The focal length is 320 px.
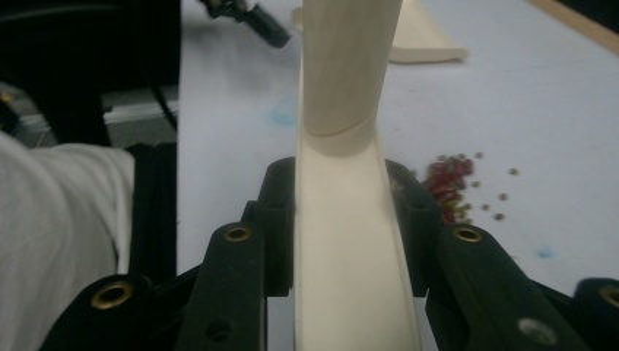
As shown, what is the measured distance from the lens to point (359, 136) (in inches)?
3.83

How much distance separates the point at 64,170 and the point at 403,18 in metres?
0.42

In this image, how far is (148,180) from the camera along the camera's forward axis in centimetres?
29.0

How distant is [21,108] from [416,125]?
1.49 metres

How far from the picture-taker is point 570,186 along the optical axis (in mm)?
241

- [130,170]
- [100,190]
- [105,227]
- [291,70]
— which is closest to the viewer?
[105,227]

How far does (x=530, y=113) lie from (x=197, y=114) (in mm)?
310

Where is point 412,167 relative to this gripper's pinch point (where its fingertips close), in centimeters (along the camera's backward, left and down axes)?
(-13.6, -7.2, -1.3)

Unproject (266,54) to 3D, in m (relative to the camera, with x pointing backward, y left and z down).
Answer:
(-0.350, 0.047, -0.133)

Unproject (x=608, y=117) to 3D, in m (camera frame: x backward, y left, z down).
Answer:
(-0.298, -0.283, -0.054)

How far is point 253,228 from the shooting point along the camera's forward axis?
0.241ft

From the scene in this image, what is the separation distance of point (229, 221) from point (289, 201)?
0.459 ft

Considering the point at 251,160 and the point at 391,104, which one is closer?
the point at 251,160

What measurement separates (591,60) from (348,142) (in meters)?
0.43

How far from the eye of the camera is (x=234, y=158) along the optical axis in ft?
0.82

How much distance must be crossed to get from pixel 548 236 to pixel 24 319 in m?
0.32

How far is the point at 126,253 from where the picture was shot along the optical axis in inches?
8.93

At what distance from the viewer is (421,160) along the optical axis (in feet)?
0.83

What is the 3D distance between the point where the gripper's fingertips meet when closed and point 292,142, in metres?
0.15

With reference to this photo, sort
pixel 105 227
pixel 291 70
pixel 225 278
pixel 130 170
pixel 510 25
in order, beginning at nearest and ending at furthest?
pixel 225 278, pixel 105 227, pixel 130 170, pixel 291 70, pixel 510 25

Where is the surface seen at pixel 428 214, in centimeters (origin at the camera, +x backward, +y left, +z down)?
(-7.7, -2.9, 0.9)

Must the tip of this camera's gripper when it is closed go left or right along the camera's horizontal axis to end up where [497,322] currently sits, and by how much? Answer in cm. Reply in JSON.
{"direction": "right", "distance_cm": 2.0}

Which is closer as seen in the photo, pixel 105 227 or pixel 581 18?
pixel 105 227

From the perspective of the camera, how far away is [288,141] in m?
0.26

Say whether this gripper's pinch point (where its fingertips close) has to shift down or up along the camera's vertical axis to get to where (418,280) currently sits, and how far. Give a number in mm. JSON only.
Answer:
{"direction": "down", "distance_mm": 20}

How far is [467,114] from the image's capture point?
0.29m

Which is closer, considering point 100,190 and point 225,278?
point 225,278
